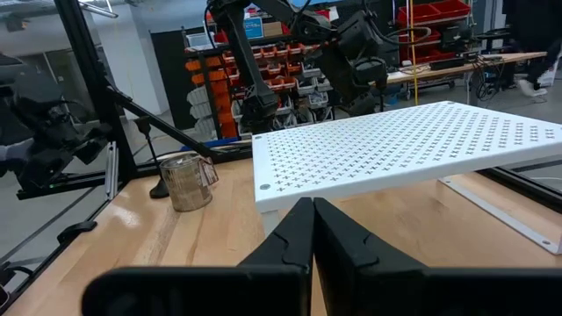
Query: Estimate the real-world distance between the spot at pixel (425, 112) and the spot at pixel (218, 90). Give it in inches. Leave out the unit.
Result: 103.8
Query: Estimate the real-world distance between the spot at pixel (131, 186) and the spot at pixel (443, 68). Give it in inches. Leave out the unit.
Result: 99.3
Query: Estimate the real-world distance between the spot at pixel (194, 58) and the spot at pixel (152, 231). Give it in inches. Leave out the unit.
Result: 106.4
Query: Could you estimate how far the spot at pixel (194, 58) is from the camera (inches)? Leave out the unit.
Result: 112.2
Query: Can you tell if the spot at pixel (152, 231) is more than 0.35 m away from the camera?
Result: yes
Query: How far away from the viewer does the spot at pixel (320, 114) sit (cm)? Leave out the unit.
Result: 243.1
